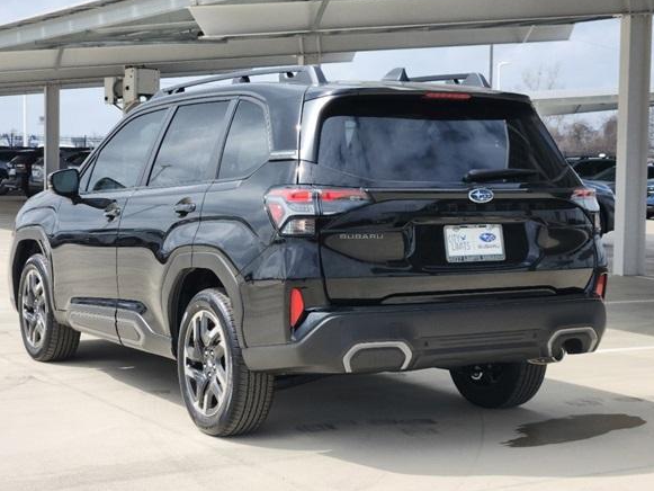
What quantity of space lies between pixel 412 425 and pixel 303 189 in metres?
1.69

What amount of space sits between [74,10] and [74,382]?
14.9 meters

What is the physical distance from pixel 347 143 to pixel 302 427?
1634 mm

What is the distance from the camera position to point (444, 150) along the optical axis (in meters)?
5.54

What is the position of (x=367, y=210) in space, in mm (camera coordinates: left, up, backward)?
(-189, 165, -5180)

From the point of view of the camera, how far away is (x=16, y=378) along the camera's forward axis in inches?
287

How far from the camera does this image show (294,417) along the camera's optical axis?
625 centimetres

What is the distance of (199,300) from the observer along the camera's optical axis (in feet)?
18.8

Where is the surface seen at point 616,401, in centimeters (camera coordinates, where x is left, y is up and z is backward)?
(-178, -96, -686)

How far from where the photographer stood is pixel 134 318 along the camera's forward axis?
647 cm

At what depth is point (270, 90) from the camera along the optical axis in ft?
18.9

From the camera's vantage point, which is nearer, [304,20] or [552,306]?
[552,306]

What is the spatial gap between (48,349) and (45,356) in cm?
8

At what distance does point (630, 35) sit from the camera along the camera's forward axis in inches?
576

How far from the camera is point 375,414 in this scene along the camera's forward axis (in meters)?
6.36

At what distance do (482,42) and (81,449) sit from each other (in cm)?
1786

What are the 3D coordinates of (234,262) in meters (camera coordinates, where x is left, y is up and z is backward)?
(0.45, -0.08, -5.42)

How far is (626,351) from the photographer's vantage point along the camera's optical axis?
871 cm

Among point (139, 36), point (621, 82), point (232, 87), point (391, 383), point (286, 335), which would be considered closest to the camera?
point (286, 335)

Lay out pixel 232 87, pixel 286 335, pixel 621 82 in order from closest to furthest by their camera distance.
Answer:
pixel 286 335
pixel 232 87
pixel 621 82

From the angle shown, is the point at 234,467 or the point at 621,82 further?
the point at 621,82

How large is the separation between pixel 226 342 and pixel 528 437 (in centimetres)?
169
